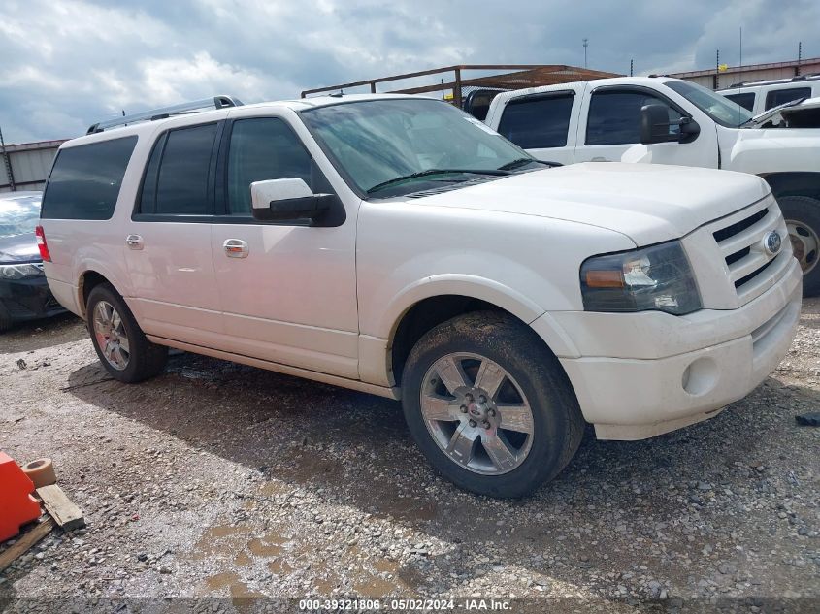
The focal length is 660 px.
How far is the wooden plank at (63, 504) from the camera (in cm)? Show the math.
Opposite edges: (44, 486), (78, 528)
True size ≈ 26.7 cm
Size in the image = sqrt((78 - 44)^2 + (528 - 486)^2) = 54 px
Distance = focal length * true size / size in the image = 660 * 26.7 / 54 = 326.3 cm
